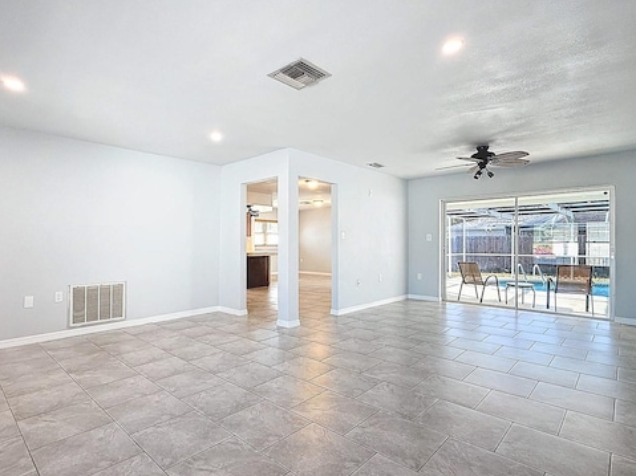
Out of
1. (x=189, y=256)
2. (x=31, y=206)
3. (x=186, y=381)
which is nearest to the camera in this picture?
(x=186, y=381)

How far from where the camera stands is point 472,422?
8.22 ft

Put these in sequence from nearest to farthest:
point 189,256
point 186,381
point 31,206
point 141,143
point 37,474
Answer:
1. point 37,474
2. point 186,381
3. point 31,206
4. point 141,143
5. point 189,256

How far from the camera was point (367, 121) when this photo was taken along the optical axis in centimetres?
411

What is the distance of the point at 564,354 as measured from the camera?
13.6ft

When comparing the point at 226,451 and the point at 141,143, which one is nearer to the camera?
the point at 226,451

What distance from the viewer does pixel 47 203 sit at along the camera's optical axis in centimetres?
402

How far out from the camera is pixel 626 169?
19.1ft

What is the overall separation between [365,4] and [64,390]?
3.52 metres

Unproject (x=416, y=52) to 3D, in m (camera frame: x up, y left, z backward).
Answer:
(1.32, -0.67, -2.63)

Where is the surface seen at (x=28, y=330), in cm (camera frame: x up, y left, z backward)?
(-111, 345, -386)

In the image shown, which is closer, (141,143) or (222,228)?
(141,143)

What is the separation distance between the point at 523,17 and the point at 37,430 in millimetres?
3949

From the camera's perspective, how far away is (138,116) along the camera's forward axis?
3615mm

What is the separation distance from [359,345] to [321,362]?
790 millimetres

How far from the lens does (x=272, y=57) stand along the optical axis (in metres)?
2.58

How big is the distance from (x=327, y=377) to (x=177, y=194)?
378cm

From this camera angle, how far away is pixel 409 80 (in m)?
3.07

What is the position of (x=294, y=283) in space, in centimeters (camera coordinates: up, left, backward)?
(-65, 38, -512)

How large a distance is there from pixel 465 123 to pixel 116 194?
14.9 feet

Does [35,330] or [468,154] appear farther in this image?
[468,154]

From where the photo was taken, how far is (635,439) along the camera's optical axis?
2.40m

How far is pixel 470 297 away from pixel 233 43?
22.9 feet
